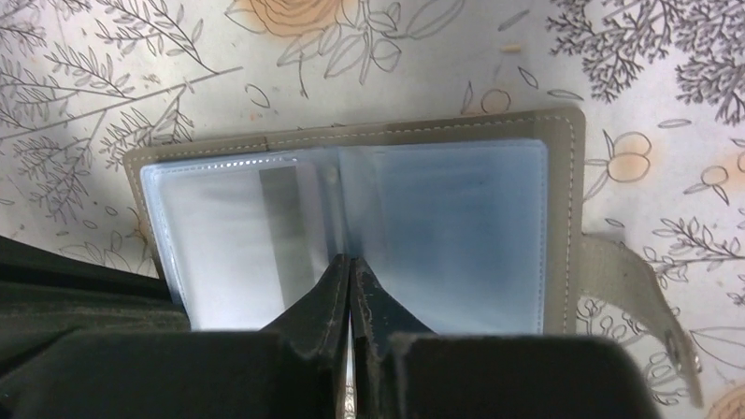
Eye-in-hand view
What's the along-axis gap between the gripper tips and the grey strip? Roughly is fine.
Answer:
14 mm from the fingertips.
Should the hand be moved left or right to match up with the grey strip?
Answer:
Should be left.
